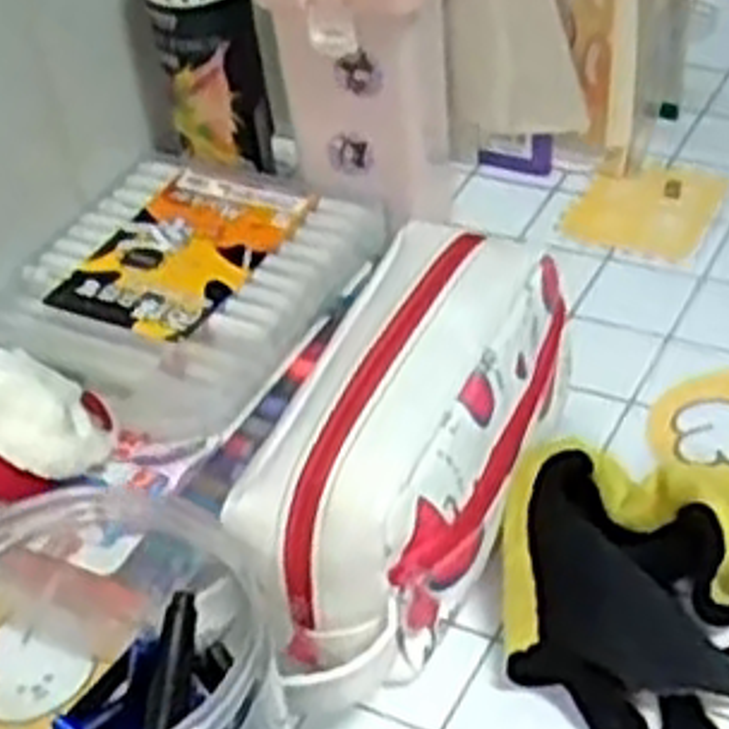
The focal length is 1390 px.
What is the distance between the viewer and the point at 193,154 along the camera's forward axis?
723mm

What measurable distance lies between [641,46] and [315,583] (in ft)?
1.32

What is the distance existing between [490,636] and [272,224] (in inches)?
9.46

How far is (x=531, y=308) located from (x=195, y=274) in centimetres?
16.7

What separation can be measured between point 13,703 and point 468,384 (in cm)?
21.4

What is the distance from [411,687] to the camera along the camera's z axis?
1.686 feet

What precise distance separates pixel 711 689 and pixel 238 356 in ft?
0.81

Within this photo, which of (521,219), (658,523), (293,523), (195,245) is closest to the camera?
(293,523)

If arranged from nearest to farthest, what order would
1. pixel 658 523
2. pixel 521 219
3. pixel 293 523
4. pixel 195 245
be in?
pixel 293 523
pixel 658 523
pixel 195 245
pixel 521 219

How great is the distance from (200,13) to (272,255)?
0.12 metres

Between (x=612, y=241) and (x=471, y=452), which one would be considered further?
(x=612, y=241)

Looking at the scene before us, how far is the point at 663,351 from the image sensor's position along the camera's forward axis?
0.66m

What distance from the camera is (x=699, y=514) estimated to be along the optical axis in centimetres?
50.6

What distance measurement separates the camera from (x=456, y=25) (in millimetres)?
720

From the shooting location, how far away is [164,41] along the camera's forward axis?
0.69 meters

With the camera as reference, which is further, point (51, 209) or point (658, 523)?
point (51, 209)

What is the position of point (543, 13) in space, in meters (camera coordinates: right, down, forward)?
(0.090, -0.176, 0.710)

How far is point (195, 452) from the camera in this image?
58.7 centimetres

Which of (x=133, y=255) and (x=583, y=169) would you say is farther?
(x=583, y=169)

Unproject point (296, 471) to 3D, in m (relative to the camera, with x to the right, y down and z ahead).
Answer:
(-0.024, 0.037, 0.483)

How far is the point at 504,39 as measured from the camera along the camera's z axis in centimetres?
72.5

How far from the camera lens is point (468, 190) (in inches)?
29.59

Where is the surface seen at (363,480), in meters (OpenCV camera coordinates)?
(0.000, 0.039, 0.465)
